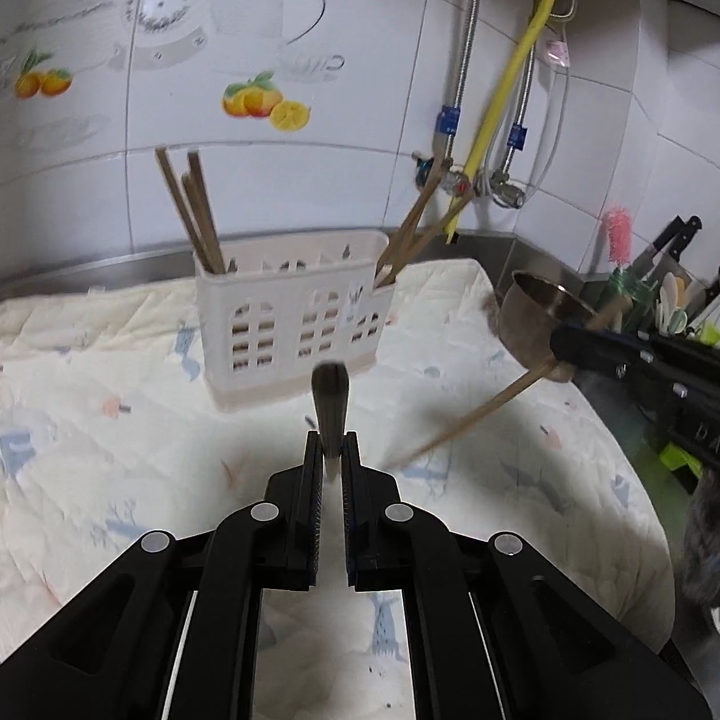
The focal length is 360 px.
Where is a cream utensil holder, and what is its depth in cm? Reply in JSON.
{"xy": [295, 321], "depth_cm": 30.3}
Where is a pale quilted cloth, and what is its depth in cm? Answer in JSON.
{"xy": [100, 442], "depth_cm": 26.7}
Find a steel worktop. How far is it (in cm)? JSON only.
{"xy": [62, 277], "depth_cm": 28.4}
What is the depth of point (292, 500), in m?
0.092
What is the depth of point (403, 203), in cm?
47.0
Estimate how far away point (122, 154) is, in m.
0.269
